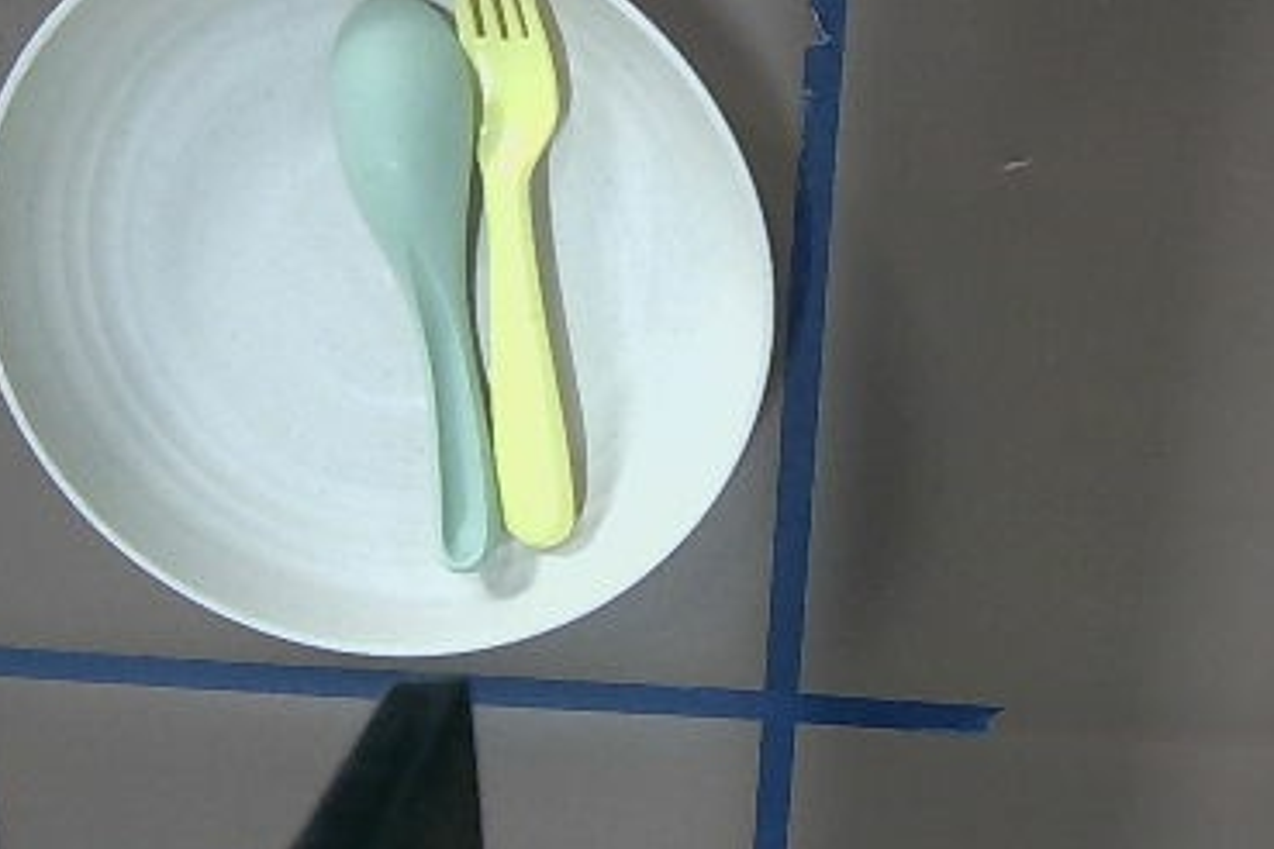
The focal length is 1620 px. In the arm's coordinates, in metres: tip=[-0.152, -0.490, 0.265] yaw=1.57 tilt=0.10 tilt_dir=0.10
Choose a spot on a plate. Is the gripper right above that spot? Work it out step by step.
Plate: pixel (195, 333)
Going straight down, the gripper lands at: (895, 164)
Error right in the picture ≈ -0.186 m
Error up in the picture ≈ -0.042 m
Picture right, in the arm's axes = (cos(yaw), sin(yaw)) = (cos(1.57), sin(1.57)) = (0.001, 1.000)
Picture up, in the arm's axes = (-sin(yaw), cos(yaw)) = (-1.000, 0.001)
Move = error right * picture right + error up * picture up = -0.186 * (0.001, 1.000) + (-0.042) * (-1.000, 0.001) = (0.042, -0.186) m
Target = tip + move = (-0.152, -0.490) + (0.042, -0.186) = (-0.110, -0.676) m
Length of the move = sqrt(0.042^2 + (-0.186)^2) = 0.191 m
Lined up (within 0.02 m)? 0.191 >= 0.02, so no
